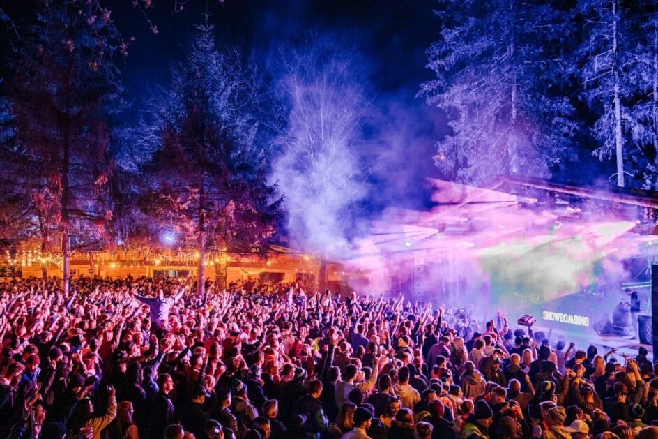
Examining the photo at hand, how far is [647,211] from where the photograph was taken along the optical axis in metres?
10.6

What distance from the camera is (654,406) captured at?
662 cm

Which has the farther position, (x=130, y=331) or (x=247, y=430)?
(x=130, y=331)

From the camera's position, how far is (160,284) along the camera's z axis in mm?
22308

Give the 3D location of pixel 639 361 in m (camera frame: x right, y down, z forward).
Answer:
(5.24, 2.39, 8.50)

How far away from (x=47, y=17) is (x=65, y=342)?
16448mm

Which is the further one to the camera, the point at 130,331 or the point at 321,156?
the point at 321,156

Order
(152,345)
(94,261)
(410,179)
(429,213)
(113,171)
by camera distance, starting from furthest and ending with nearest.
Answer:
(94,261) > (410,179) > (113,171) > (429,213) > (152,345)

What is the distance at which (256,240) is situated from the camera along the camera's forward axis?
22304mm

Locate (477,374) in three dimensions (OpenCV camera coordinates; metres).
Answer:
(2.06, 2.15, 6.99)

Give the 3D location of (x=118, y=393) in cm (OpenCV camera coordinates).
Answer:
(-259, 214, 614)

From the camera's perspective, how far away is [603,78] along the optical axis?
20.4m

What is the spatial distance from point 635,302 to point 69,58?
21997 millimetres

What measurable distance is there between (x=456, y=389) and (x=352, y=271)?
74.0ft

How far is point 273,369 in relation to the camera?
6.79 m

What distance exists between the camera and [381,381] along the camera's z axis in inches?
228

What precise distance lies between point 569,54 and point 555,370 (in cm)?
1831

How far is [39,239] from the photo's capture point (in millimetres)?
19800

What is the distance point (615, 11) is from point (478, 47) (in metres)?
5.23

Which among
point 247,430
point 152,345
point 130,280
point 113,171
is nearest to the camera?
point 247,430

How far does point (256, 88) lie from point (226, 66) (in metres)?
2.17

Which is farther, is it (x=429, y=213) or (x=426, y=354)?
(x=429, y=213)

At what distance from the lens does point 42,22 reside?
23629mm
